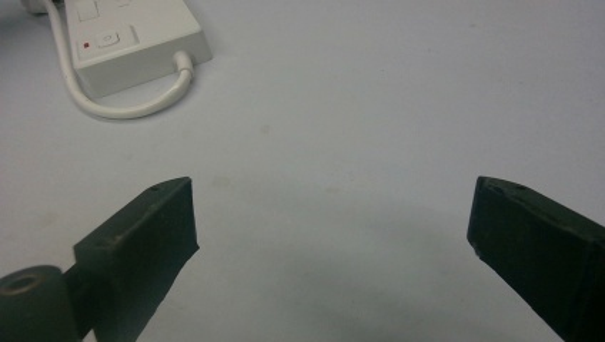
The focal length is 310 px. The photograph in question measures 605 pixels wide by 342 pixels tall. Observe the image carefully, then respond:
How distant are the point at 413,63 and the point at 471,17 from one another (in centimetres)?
8.5

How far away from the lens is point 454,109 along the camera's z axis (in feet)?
0.603

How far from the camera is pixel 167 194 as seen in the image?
78 millimetres

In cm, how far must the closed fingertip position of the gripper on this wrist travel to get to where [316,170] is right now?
5.0

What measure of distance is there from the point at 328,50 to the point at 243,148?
0.110 meters

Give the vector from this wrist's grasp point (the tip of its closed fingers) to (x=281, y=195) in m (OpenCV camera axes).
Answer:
(-0.019, 0.006, 0.040)

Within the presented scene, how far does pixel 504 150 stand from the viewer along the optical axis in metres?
0.162

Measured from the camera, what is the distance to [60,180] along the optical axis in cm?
16.9

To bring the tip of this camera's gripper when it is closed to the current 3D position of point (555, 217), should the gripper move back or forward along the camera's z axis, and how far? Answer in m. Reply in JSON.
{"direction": "back", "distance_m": 0.046}

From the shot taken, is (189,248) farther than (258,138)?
No

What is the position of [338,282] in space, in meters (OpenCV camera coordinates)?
(0.015, 0.045, 0.125)

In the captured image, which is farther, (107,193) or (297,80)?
(297,80)

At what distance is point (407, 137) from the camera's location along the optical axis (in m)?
0.172

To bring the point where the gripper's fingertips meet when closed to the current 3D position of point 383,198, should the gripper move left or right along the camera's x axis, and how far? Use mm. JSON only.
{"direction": "right", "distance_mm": 30}

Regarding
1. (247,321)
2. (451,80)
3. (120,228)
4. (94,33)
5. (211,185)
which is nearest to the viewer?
(120,228)

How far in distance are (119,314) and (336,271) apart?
0.085 m

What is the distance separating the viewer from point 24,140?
0.192 meters

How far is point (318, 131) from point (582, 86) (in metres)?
0.166

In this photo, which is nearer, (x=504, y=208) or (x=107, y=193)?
(x=504, y=208)

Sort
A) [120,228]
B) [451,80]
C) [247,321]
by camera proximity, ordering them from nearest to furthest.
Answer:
[120,228]
[247,321]
[451,80]

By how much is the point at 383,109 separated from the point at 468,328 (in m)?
0.122

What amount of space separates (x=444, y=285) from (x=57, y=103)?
0.260m

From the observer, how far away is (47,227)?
15.0 centimetres

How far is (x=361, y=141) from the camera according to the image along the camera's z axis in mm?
172

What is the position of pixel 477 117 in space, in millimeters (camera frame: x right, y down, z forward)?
(101, -31, 178)

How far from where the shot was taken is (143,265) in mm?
68

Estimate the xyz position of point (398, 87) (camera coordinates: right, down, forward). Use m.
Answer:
(0.062, -0.053, 0.199)
